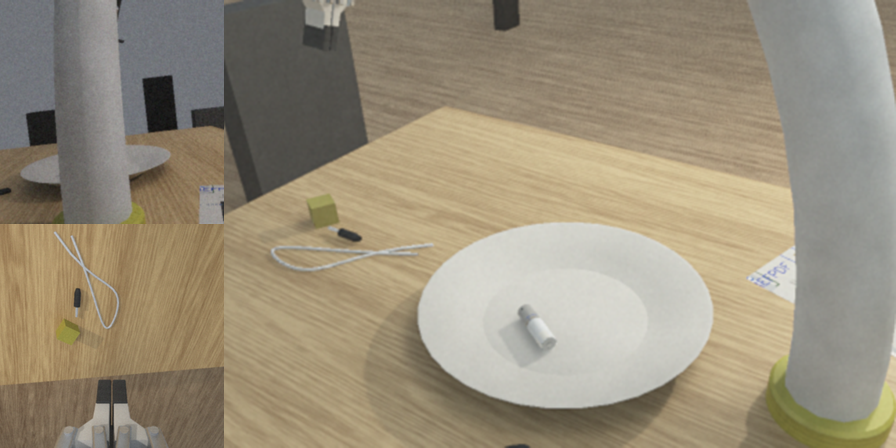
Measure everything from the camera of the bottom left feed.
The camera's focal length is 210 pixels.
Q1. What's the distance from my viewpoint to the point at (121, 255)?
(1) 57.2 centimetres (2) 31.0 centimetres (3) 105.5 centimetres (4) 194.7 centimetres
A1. (2)

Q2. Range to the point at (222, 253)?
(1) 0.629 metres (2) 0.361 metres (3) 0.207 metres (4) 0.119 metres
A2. (2)

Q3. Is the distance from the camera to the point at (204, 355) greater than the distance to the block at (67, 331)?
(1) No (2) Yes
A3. (2)

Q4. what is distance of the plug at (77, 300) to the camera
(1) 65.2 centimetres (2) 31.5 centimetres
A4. (2)

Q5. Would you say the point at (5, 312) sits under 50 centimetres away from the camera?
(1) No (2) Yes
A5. (2)

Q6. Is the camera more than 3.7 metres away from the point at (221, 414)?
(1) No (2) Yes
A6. (1)

